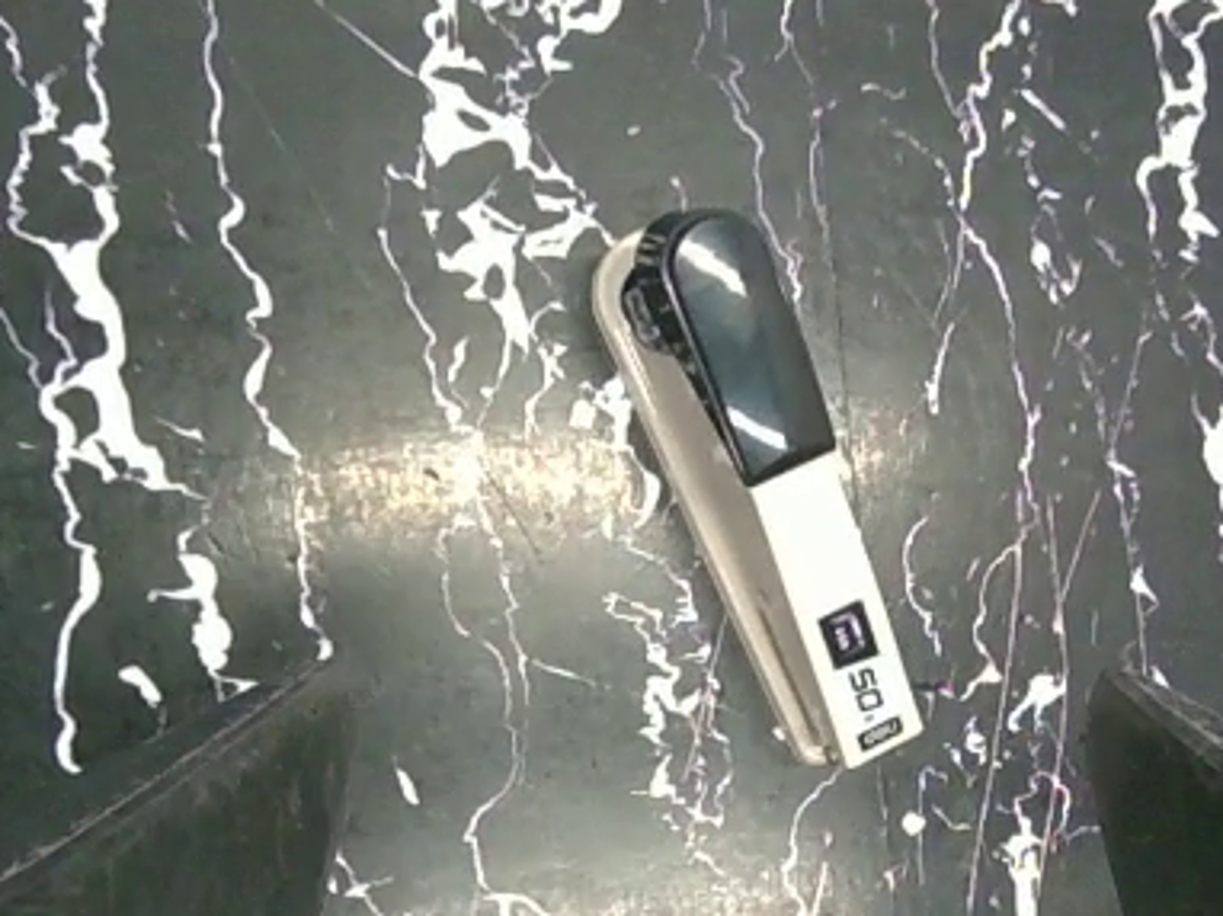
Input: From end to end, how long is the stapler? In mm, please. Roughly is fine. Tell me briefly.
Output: 145 millimetres or so.
